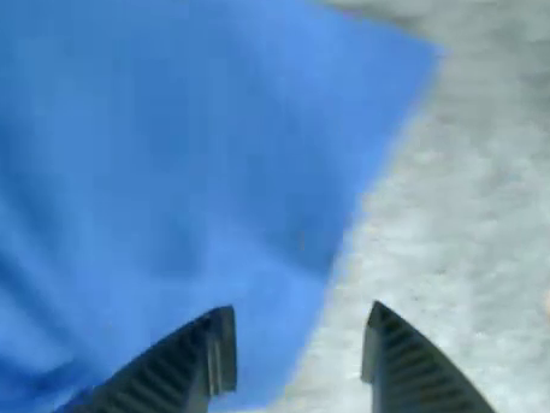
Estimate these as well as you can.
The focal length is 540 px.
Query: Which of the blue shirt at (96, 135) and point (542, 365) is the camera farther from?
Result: Point (542, 365) is more distant.
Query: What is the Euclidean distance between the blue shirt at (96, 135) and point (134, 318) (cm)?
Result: Somewhere around 5.2 centimeters.
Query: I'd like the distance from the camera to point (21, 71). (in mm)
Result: About 115 millimeters.
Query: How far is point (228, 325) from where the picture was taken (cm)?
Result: Looks like 12.5 centimeters.
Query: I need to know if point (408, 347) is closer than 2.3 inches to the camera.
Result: No
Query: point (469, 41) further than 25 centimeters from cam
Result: No
